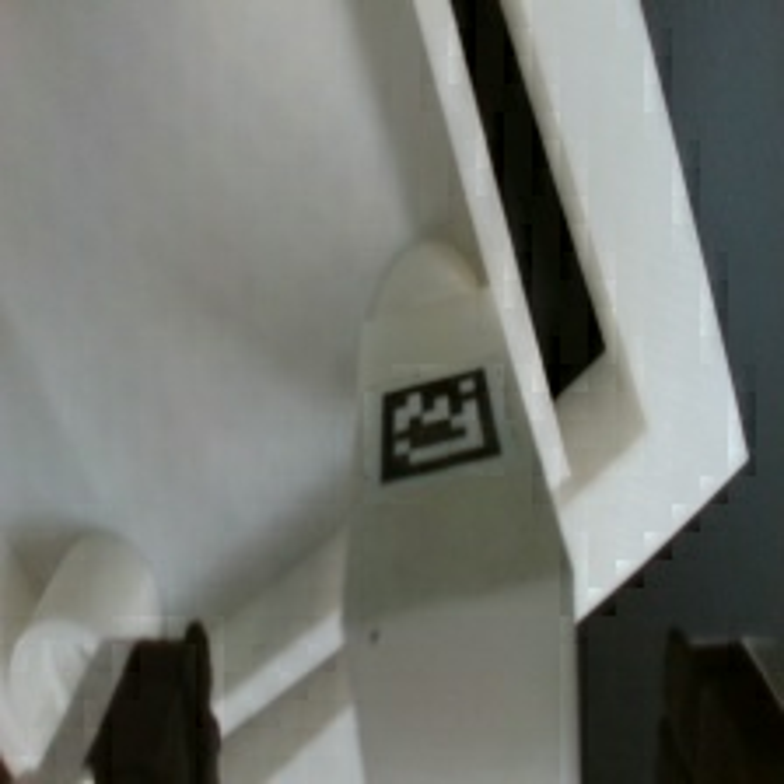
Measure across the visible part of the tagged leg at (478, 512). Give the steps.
Actual size ≈ 3.0 cm
Edges: (352, 520), (548, 509)
Size in the image = √((548 - 352)² + (520 - 509)²) = 196 px
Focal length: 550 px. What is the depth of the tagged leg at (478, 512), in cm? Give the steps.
Depth = focal length × actual size / size in the image = 550 × 3.0 / 196 = 8.4 cm
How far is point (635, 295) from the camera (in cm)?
12.8
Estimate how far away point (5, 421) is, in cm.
16.2
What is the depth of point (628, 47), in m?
0.115
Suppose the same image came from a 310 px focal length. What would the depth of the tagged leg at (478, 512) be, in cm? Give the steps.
Depth = focal length × actual size / size in the image = 310 × 3.0 / 196 = 4.7 cm
